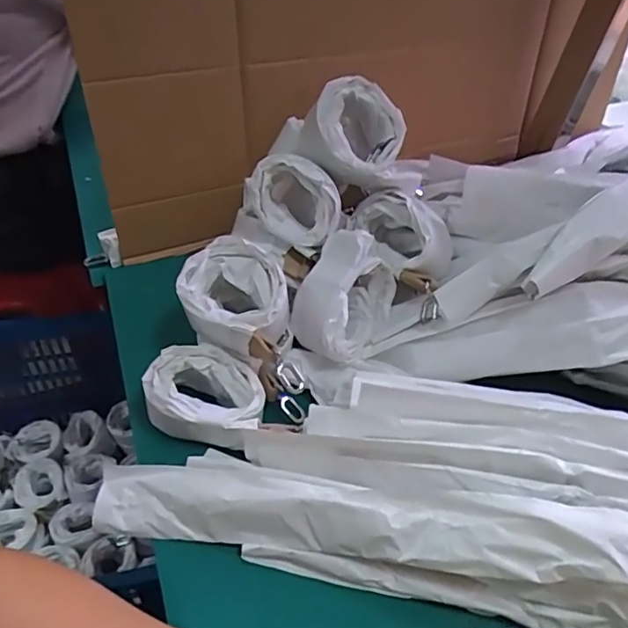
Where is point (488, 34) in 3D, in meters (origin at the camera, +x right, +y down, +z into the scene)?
(0.233, -0.374, 0.717)

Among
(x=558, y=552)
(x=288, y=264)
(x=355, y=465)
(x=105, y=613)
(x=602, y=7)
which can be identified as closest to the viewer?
(x=105, y=613)

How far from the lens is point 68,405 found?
1.18 m

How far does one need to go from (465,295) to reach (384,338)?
0.09 m

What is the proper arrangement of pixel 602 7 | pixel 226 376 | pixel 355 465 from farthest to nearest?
1. pixel 602 7
2. pixel 226 376
3. pixel 355 465

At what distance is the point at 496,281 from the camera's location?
494 mm

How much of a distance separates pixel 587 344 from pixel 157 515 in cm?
38.8

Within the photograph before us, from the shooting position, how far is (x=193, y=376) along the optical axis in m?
0.49

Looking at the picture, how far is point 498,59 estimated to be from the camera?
2.427 ft

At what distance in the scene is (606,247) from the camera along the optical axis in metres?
0.46

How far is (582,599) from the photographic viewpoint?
38.5 centimetres

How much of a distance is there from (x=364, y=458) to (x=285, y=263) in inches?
8.63

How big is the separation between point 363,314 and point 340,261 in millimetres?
72

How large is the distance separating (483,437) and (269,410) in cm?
19.5

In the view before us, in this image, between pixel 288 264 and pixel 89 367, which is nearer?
pixel 288 264

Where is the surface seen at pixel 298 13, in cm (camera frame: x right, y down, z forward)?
(-1.6, -31.7, 55.9)

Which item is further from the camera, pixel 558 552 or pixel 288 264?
pixel 288 264

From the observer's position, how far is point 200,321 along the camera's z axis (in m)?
0.48

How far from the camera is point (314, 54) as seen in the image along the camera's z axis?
0.63 meters

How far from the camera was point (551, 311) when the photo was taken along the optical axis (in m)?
0.48

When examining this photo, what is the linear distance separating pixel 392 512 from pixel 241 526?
0.383 ft

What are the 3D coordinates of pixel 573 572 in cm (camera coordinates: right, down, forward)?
(17.4, 17.3, 37.0)

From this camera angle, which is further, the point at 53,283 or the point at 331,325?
the point at 53,283
